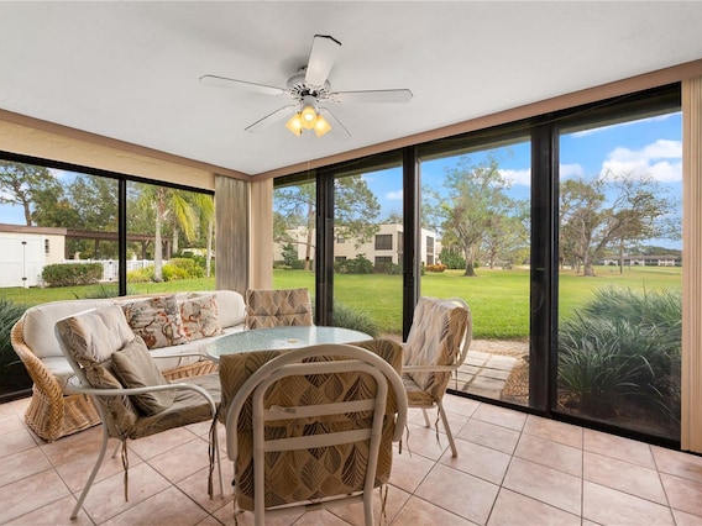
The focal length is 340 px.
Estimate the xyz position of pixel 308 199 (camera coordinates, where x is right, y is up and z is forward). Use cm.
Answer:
(-54, 80, 429)

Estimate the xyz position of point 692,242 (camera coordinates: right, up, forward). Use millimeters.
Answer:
(2079, 124, 2123)

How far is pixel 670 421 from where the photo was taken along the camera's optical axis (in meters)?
2.25

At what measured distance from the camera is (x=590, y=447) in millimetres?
2219

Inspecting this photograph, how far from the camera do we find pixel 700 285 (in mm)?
2106

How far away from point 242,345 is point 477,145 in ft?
8.34

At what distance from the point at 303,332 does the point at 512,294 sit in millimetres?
1746

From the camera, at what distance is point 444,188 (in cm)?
321

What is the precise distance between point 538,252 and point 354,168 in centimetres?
208

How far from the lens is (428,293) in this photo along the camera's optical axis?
3280 mm

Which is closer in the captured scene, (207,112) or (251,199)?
(207,112)

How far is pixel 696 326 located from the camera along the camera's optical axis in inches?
83.2

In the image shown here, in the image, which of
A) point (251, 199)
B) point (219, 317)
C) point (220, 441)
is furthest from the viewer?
point (251, 199)

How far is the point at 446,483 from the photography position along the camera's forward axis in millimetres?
1830

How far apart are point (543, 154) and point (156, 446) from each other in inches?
136

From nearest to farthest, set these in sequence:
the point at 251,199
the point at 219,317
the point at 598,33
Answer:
the point at 598,33 < the point at 219,317 < the point at 251,199

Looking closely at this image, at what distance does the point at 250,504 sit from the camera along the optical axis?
40.6 inches

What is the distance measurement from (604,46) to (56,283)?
4.61m

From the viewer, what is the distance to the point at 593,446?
2236 mm

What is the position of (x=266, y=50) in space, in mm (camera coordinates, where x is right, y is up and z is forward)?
(-480, 1202, 1909)

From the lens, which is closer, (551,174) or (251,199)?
(551,174)

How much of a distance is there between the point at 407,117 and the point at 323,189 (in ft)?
5.09
